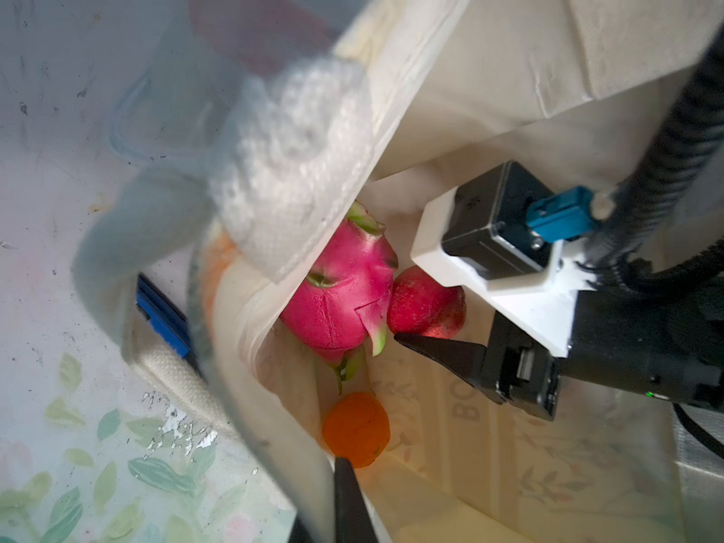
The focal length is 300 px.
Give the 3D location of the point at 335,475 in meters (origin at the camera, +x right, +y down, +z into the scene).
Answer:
(-0.007, 0.052, 0.079)

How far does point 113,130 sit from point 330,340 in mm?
250

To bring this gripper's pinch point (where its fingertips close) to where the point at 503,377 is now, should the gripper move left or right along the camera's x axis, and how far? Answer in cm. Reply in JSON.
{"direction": "right", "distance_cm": 8.1}

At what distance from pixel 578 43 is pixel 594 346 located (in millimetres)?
110

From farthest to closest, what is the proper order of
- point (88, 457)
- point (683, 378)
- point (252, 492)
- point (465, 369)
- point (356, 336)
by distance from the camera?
point (252, 492) → point (88, 457) → point (356, 336) → point (465, 369) → point (683, 378)

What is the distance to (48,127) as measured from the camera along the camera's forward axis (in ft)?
0.733

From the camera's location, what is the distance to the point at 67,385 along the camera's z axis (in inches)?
9.02

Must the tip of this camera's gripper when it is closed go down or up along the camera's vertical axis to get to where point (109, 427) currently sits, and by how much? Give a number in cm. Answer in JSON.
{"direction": "down", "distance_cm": 7.4}

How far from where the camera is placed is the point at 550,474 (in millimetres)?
255

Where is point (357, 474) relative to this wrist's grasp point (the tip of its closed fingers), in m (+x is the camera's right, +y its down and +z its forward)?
(0.004, 0.138, 0.208)

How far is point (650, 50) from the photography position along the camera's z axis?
0.358ft

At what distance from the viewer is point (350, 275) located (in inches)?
7.19

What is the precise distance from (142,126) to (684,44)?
32.9 cm

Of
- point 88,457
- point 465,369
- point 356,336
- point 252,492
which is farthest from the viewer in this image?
point 252,492

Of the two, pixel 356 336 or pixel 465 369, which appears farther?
pixel 356 336

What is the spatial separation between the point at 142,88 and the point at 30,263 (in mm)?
164

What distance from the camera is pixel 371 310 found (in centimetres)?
19.4

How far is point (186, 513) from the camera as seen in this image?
0.269 meters

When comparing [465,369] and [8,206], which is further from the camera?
[8,206]

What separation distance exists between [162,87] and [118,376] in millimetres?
243

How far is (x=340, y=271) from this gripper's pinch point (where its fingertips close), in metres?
0.104

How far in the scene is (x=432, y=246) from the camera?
0.436 feet

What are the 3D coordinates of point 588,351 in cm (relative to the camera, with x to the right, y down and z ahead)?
(9.8, 3.3, 14.2)

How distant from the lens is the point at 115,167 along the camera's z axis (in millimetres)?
244

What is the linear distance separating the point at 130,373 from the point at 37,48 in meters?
0.254

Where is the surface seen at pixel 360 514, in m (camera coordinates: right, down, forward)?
(-0.001, 0.053, 0.068)

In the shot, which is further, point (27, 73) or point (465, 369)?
point (27, 73)
